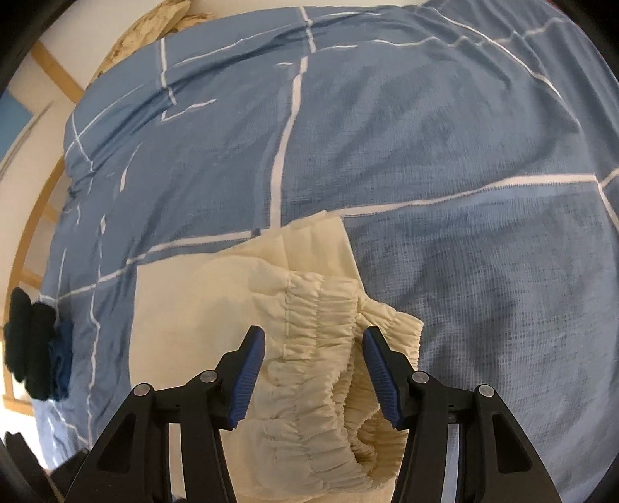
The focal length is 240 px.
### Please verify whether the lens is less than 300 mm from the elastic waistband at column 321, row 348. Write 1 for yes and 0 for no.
1

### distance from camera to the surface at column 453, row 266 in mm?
Around 122 mm.

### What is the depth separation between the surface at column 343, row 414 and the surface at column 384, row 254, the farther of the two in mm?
Around 44 mm.

